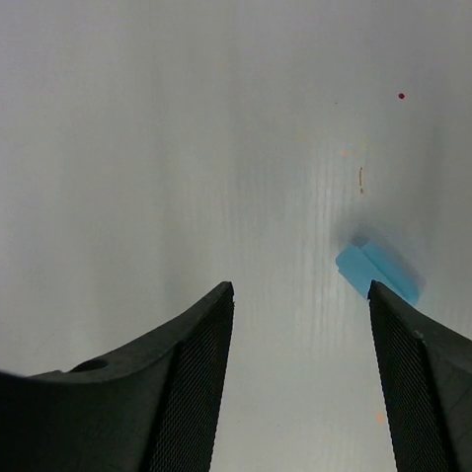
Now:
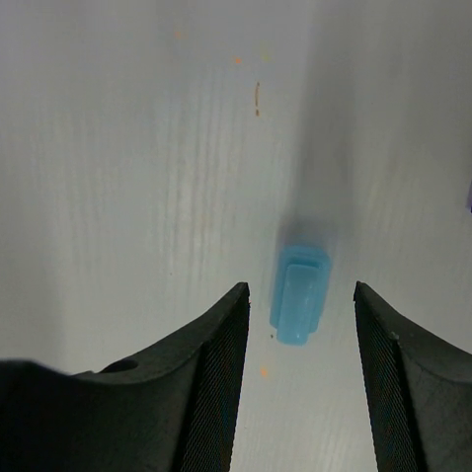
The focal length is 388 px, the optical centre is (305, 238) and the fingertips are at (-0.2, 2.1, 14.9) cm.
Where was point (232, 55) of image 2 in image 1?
[340, 149]
